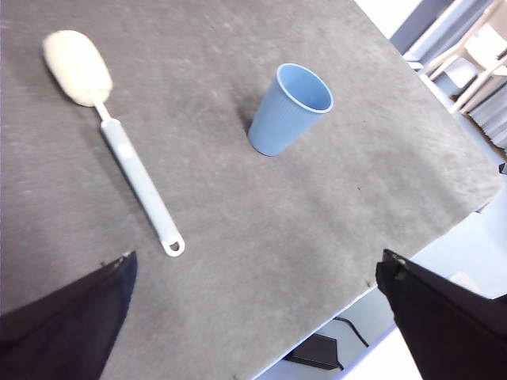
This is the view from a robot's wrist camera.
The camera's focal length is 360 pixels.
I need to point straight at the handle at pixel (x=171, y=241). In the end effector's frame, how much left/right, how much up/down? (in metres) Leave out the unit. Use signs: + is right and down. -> (-0.086, +0.099)
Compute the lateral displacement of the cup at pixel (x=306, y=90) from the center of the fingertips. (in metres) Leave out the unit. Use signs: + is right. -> +0.065
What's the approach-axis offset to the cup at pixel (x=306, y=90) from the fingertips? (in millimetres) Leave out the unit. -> 395
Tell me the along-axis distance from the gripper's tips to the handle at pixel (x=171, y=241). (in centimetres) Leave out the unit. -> 19.9
